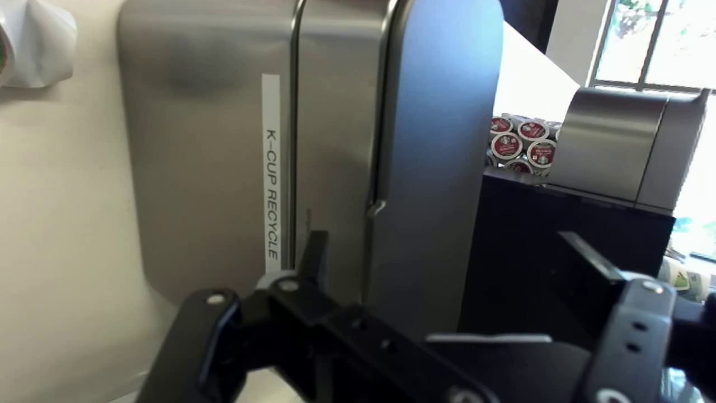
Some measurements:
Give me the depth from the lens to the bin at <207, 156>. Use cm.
24.8 cm
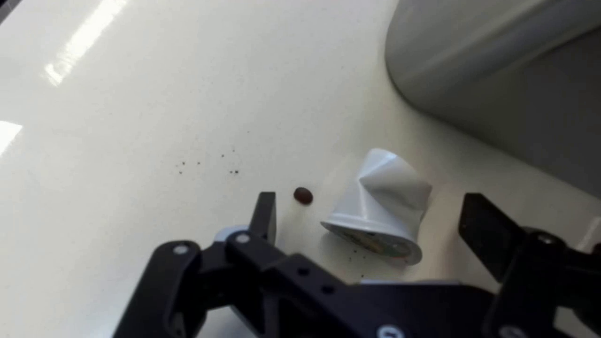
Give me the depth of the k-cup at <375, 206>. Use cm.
15.6 cm
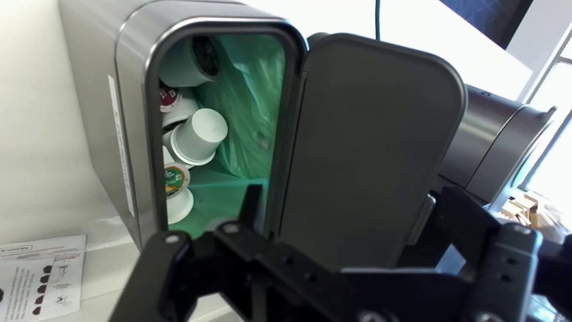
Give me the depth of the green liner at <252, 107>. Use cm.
28.8 cm
